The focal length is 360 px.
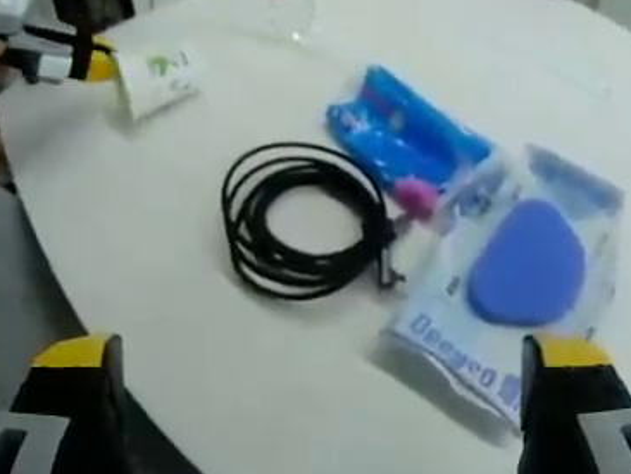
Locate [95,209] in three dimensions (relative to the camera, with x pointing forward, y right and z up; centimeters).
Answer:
(25.2, -17.4, 1.6)

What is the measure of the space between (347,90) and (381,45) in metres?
0.120

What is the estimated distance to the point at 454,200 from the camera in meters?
0.238

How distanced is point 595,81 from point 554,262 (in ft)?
1.253

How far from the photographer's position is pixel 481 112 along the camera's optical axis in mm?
319

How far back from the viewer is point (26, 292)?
0.628 feet

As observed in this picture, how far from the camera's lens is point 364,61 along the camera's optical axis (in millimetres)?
373

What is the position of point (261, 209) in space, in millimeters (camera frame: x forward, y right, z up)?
(241, -36, 18)

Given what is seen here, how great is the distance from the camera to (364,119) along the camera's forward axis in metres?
0.289

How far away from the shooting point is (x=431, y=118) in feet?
0.853

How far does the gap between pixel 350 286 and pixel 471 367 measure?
0.283 ft

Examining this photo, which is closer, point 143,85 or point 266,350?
point 266,350

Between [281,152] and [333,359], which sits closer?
[333,359]

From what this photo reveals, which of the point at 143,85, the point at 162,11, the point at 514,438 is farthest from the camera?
the point at 162,11

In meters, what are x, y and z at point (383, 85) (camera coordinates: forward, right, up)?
(0.277, 0.056, 0.123)

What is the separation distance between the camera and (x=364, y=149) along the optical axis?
0.274 m

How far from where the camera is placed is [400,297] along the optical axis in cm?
21.4

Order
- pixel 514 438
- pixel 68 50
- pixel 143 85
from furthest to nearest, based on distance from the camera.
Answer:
pixel 143 85
pixel 68 50
pixel 514 438

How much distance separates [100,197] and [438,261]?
0.256 m

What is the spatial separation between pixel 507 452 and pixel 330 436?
98 millimetres

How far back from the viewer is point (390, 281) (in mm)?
207

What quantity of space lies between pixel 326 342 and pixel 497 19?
0.589 metres

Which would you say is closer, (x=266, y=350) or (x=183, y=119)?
(x=266, y=350)
